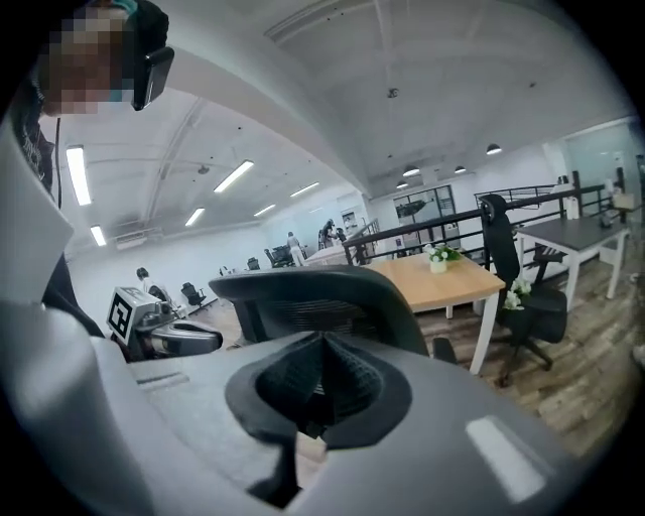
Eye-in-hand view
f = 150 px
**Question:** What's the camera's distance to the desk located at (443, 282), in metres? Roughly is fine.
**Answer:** 0.74

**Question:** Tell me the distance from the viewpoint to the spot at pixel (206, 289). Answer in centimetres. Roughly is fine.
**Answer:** 482

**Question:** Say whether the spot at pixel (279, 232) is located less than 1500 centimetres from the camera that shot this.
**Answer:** Yep

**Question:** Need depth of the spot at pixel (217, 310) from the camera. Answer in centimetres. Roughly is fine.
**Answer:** 413

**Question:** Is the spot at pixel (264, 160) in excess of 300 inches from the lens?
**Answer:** Nope

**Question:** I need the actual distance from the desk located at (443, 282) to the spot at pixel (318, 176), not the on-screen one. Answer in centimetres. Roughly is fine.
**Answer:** 626

